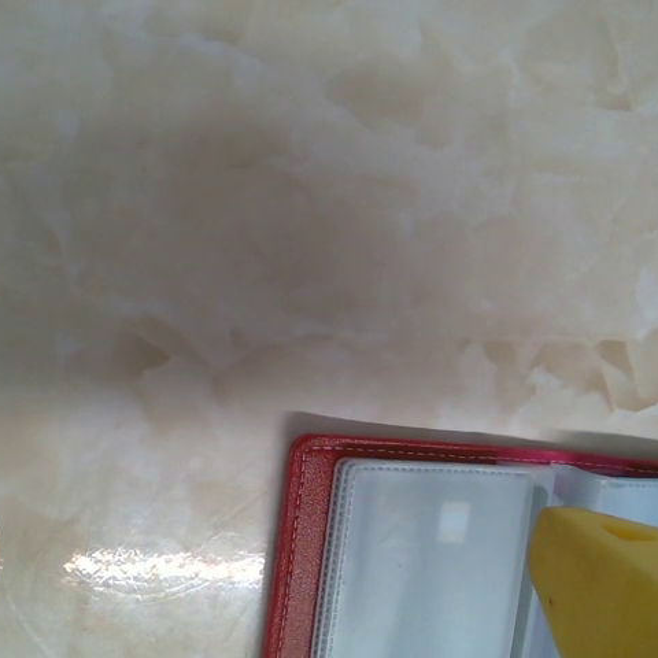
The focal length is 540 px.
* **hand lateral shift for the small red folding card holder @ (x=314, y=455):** right by 1.3 centimeters
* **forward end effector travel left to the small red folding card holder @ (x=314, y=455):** 4.3 centimeters
